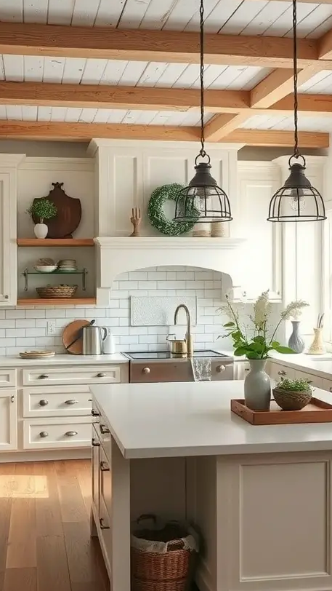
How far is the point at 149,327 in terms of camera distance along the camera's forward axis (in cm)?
643

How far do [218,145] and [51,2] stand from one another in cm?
287

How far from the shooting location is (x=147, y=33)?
12.2 feet

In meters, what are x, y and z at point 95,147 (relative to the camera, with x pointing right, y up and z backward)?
(-0.57, 1.20, -5.93)

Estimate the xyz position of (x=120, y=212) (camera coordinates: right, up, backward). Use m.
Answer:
(-0.37, 0.67, -5.94)

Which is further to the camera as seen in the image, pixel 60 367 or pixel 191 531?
pixel 60 367

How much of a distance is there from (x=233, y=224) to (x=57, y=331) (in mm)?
1772

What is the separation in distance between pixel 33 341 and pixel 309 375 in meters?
2.47

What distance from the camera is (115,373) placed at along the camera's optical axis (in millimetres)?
5810

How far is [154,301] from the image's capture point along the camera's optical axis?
6430 millimetres

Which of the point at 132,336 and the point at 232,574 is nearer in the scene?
the point at 232,574

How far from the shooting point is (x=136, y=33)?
145 inches

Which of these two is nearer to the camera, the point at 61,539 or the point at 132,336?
the point at 61,539

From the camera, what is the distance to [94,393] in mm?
3980

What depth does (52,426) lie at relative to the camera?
225 inches

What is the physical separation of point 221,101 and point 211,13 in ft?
4.50

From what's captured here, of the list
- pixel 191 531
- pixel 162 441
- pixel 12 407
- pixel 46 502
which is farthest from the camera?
pixel 12 407

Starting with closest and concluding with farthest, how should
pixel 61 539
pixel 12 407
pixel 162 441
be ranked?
pixel 162 441, pixel 61 539, pixel 12 407

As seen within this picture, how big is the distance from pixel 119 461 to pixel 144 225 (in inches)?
128

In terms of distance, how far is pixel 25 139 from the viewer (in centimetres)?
605

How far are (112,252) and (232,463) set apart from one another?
10.7 feet

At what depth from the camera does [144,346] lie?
6.41 m

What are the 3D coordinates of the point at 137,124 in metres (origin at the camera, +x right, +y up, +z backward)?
(-0.23, 1.35, -5.82)
